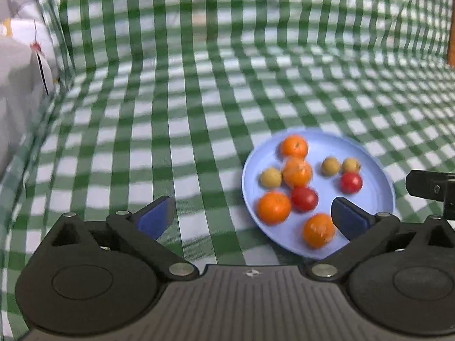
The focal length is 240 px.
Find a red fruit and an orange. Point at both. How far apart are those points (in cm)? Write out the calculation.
Red fruit: pixel (305, 199), depth: about 27.4 cm
Orange: pixel (274, 207), depth: about 25.9 cm
Gap across the image: about 3.8 cm
Depth gap = 27.4 - 25.9 = 1.5 cm
Distance = sqrt(gap across the image^2 + depth gap^2) = sqrt(3.8^2 + 1.5^2) = 4.1 cm
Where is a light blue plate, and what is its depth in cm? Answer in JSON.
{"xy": [375, 196], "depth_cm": 29.7}
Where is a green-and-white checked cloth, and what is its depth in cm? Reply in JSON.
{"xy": [200, 40], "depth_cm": 54.8}
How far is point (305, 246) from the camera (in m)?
0.25
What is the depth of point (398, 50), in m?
0.71
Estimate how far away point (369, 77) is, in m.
0.56
